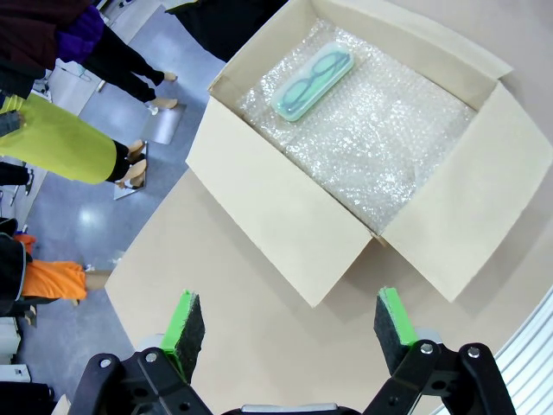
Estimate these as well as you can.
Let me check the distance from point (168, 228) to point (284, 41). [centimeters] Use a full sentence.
Going straight from point (168, 228) to point (284, 41) covers 42.1 cm.
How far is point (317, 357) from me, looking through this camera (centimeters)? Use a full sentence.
Along the camera's viewing axis, point (317, 357) is 42.3 cm out.
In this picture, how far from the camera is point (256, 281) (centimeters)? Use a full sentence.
Measured from the camera, point (256, 281) is 49.2 cm away.
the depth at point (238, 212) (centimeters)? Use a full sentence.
The distance from the camera to point (238, 212) is 46.1 cm.
